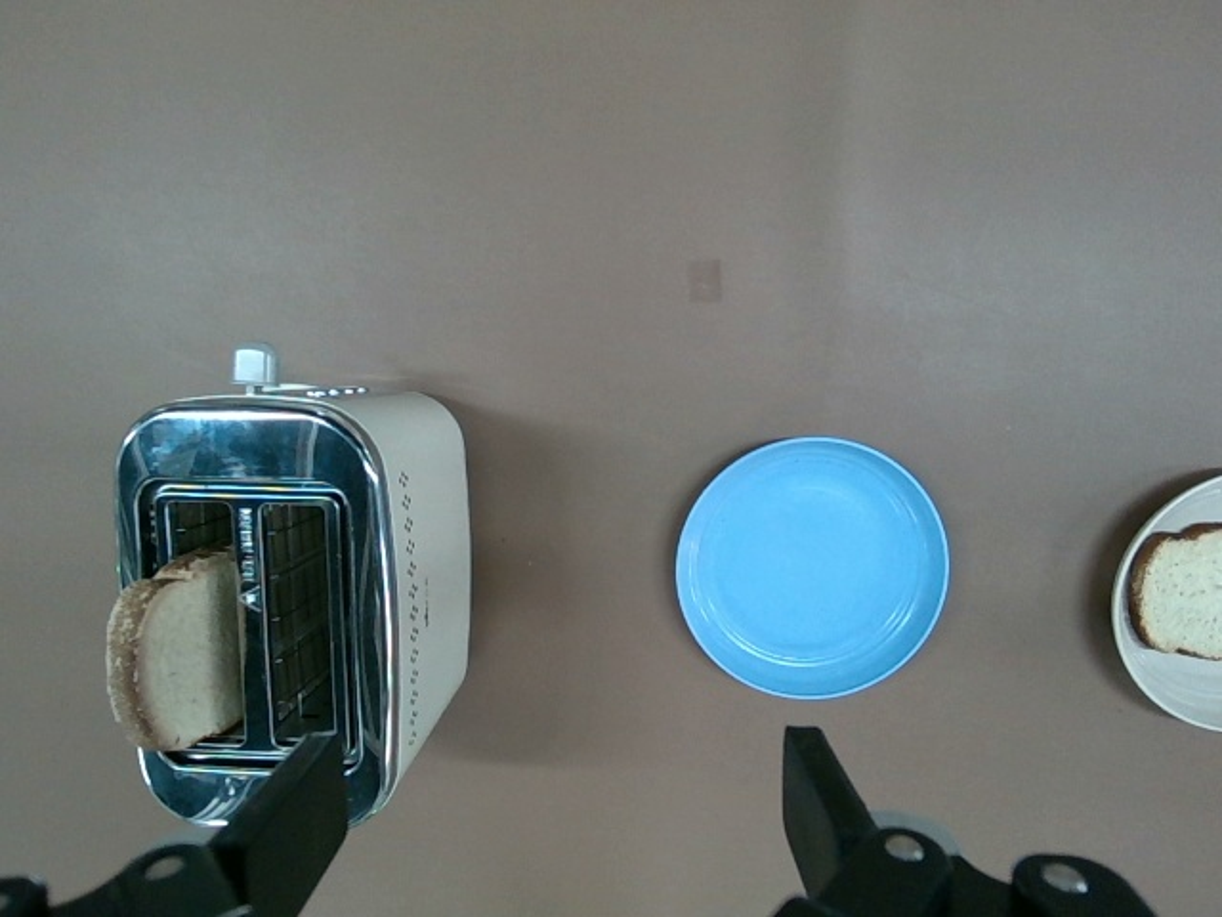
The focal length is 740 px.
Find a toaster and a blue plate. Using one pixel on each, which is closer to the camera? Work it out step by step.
Toaster: at (333, 488), depth: about 38.7 cm
Blue plate: at (812, 572), depth: about 55.8 cm
Comparison: 38.7 < 55.8
Answer: toaster
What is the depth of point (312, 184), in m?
0.545
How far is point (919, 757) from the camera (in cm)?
58.1
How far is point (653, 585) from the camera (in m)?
0.574
